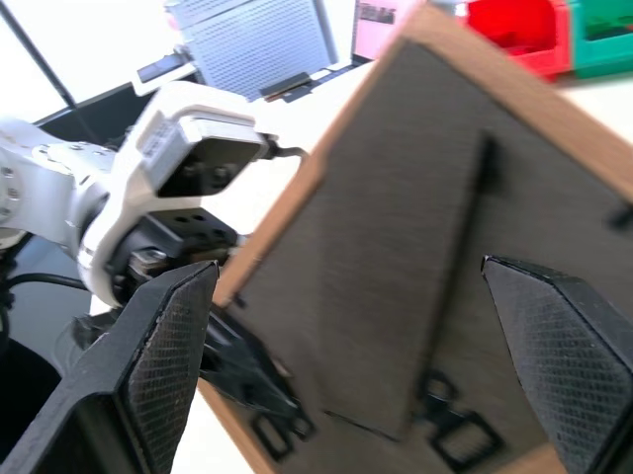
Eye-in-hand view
Estimate the distance from the camera to the fold-out stand at column 445, row 297. Measure in mm. Format: JSON

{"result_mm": 127}

What's the depth to pixel column 154, row 250? Measure in mm. Format: JSON

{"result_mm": 169}

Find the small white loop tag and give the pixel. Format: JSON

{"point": null}

What distance separates pixel column 53, row 167 from the camera? Measure in mm. Format: JSON

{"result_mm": 211}

